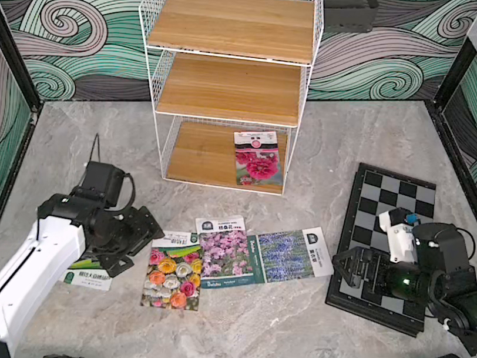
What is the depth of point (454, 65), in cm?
116.9
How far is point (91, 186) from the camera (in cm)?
66.9
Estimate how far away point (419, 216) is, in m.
0.96
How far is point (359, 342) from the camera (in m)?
0.82
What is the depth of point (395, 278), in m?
0.68
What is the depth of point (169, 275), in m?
0.91
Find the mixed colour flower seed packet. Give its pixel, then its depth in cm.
(172, 281), 89.5 cm
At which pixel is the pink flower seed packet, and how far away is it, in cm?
(230, 257), 93.1 cm
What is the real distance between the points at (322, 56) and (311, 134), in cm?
21.8
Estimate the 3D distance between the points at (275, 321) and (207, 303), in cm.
14.1
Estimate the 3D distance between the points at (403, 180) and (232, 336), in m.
0.54
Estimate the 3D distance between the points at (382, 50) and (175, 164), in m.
0.63
